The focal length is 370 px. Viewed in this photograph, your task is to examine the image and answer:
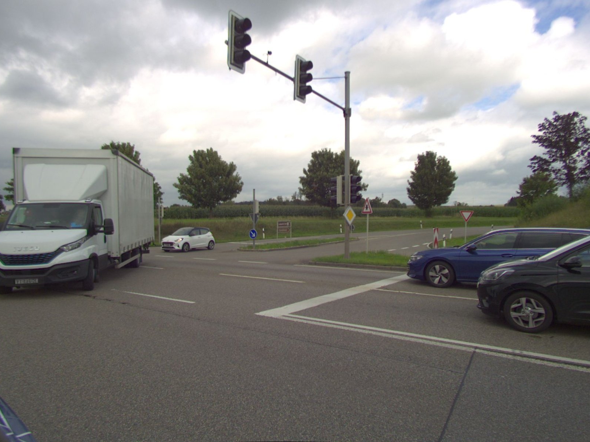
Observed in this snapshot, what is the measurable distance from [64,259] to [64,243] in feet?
1.24

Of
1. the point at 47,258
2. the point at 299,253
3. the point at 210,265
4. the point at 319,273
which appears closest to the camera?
the point at 47,258

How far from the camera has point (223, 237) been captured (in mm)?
36976

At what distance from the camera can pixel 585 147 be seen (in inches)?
1192

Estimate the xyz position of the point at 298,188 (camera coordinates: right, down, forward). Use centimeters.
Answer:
(51, -476, 5571)

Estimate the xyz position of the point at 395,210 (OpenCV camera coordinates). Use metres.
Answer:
(20.84, -2.20, 76.86)

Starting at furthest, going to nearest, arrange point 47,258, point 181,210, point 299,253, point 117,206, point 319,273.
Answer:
point 181,210, point 299,253, point 319,273, point 117,206, point 47,258

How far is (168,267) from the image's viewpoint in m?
13.7

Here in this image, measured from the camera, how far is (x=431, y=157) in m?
60.5

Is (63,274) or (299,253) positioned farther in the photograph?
(299,253)

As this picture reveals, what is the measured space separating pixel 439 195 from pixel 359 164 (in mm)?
14685

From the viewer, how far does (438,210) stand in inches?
2998

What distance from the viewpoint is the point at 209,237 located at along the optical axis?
24204 millimetres

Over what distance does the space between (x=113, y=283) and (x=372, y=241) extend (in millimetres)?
26932

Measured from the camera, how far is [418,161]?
6091 cm

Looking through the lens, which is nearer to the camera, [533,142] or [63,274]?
[63,274]

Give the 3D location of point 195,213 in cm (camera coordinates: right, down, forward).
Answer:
(-1578, -124, 5781)

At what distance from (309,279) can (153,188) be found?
8759 millimetres

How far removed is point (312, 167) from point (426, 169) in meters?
18.6

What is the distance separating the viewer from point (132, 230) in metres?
12.0

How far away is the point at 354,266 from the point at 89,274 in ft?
28.8

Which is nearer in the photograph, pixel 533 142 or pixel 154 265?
pixel 154 265

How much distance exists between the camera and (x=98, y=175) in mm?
10011
